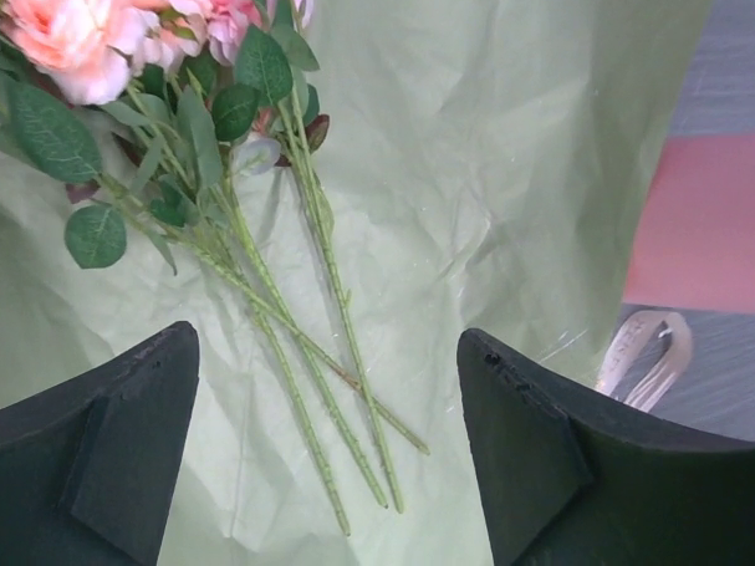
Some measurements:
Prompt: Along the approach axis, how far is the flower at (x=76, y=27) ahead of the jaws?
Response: Approximately 0.149 m

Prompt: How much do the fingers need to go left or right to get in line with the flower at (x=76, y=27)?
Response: Left by 0.110 m

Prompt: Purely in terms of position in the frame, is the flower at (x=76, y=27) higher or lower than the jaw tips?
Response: Higher

